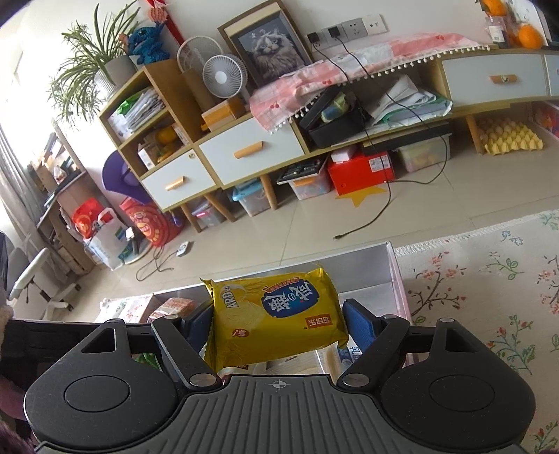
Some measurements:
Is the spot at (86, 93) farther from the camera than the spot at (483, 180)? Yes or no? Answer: Yes.
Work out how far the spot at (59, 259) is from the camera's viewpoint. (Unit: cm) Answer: 181.5
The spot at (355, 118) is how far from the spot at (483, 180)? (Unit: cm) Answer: 46.3
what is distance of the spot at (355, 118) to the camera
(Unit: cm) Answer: 73.8
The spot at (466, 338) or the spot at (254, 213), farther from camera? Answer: spot at (254, 213)
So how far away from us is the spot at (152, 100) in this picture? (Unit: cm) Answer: 79.9
